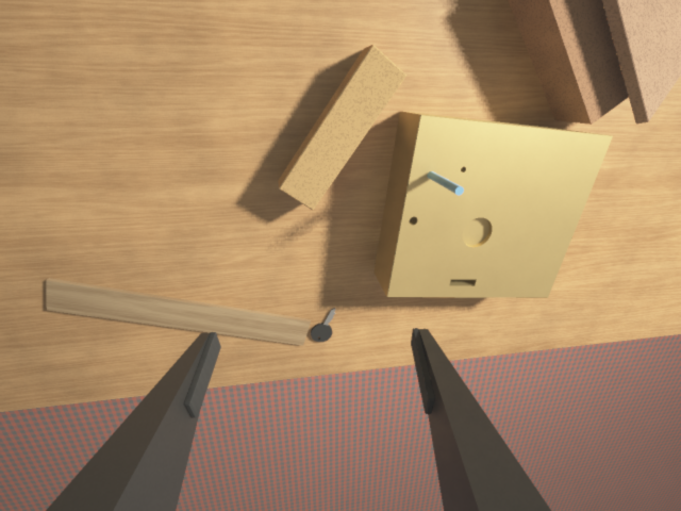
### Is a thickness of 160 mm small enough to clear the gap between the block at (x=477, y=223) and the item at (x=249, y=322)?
no

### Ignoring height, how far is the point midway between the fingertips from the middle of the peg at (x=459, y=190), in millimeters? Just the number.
107

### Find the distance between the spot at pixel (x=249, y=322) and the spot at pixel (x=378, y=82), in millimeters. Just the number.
244

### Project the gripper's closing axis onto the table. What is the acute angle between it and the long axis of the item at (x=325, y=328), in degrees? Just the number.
80

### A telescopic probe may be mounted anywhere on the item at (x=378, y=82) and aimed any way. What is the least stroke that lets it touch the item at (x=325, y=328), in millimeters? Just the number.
117

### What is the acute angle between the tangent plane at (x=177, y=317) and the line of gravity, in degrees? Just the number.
90

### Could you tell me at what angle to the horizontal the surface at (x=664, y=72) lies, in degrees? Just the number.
25

